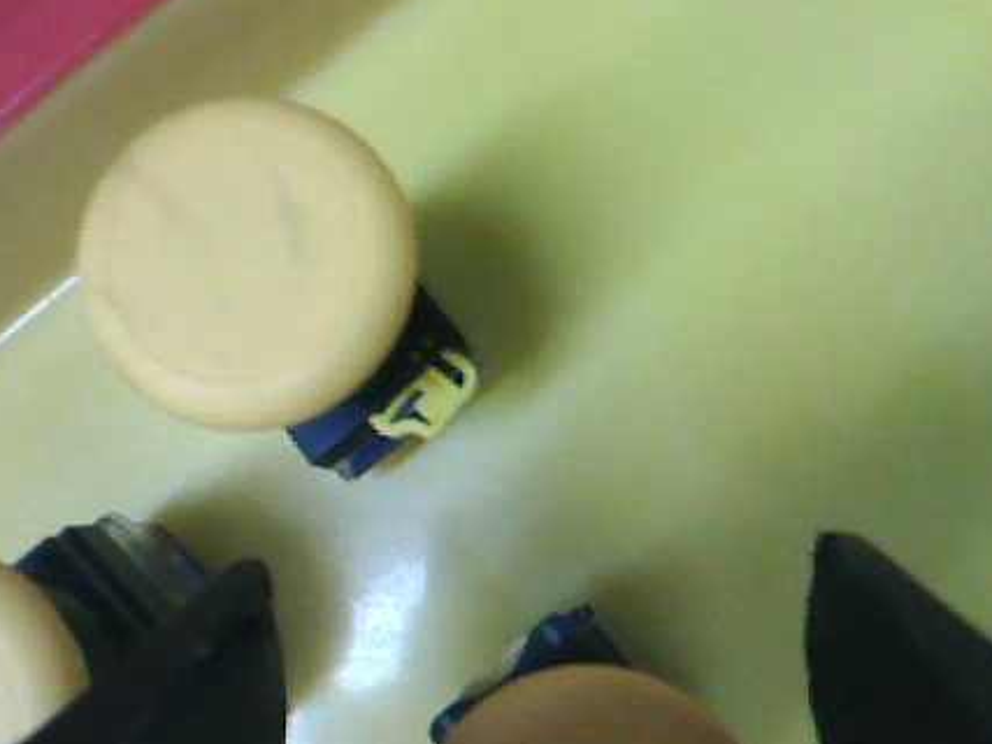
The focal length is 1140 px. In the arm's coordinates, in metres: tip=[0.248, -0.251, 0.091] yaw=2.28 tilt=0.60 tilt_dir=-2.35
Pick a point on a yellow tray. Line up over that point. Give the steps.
Yellow tray: pixel (830, 131)
Going straight down, the gripper lands at: (580, 627)
Offset right in the image ≈ 0.046 m
Offset up in the image ≈ 0.084 m
Image right, in the arm's axes = (cos(yaw), sin(yaw)) = (cos(2.28), sin(2.28)) = (-0.651, 0.759)
Image up, in the arm's axes = (-sin(yaw), cos(yaw)) = (-0.759, -0.651)
Move = offset right × image right + offset up × image up = 0.046 × (-0.651, 0.759) + 0.084 × (-0.759, -0.651) = (-0.094, -0.020) m
Target = tip + move = (0.248, -0.251) + (-0.094, -0.020) = (0.154, -0.271) m
Distance to move = √((-0.094)² + (-0.020)²) = 0.096 m
Lined up to begin with (within 0.02 m)? 0.096 ≥ 0.02, so no
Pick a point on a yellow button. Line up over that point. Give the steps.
Yellow button: pixel (247, 240)
Going straight down, the gripper lands at: (580, 627)
Offset right in the image ≈ -0.035 m
Offset up in the image ≈ 0.044 m
Image right, in the arm's axes = (cos(yaw), sin(yaw)) = (cos(2.28), sin(2.28)) = (-0.651, 0.759)
Image up, in the arm's axes = (-sin(yaw), cos(yaw)) = (-0.759, -0.651)
Move = offset right × image right + offset up × image up = -0.035 × (-0.651, 0.759) + 0.044 × (-0.759, -0.651) = (-0.011, -0.055) m
Target = tip + move = (0.248, -0.251) + (-0.011, -0.055) = (0.237, -0.306) m
Distance to move = √((-0.011)² + (-0.055)²) = 0.056 m
Lined up to begin with (within 0.02 m)? 0.056 ≥ 0.02, so no
